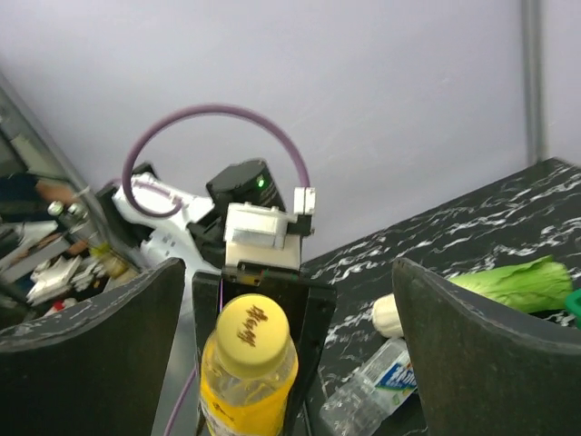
What's the distance to the yellow bottle @ (249,358) from the camera position?
13.9 cm
What's the distance to the yellow cap @ (252,331) from the camera position?
14.3 cm
In the actual world, the yellow bottle @ (249,358) is how far from the yellow cap @ (252,331)?
1.0 cm
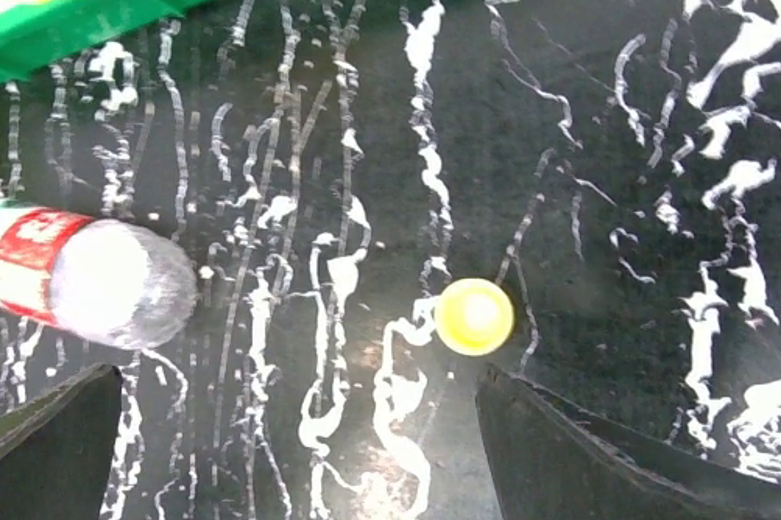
What's the distance to the bottle @ (103,281) from the camera position?
28.1 cm
What's the distance to the yellow cap @ (474,312) from the camera position?
24.8 cm
In the actual world, the bottle @ (103,281) is how far from the yellow cap @ (474,312)?
16.6 cm
